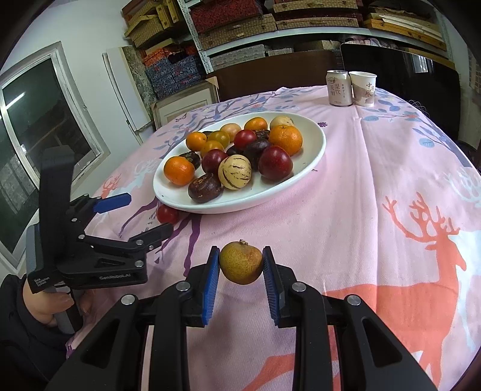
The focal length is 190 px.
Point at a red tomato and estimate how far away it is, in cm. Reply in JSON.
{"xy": [167, 214], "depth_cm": 21.4}
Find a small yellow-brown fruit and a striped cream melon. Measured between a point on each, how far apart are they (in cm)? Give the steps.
Small yellow-brown fruit: at (241, 262), depth ≈ 10.3 cm
Striped cream melon: at (234, 172), depth ≈ 20.0 cm
Offset across the image ≈ 6.9 cm
Depth offset = 20.0 − 10.3 = 9.7 cm
Distance = √(offset across the image² + depth offset²) = √(6.9² + 9.7²) = 11.9 cm
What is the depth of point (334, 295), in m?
0.111
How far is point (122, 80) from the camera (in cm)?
102.1
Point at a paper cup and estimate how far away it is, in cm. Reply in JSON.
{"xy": [363, 88], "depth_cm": 29.6}
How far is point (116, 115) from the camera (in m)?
1.094
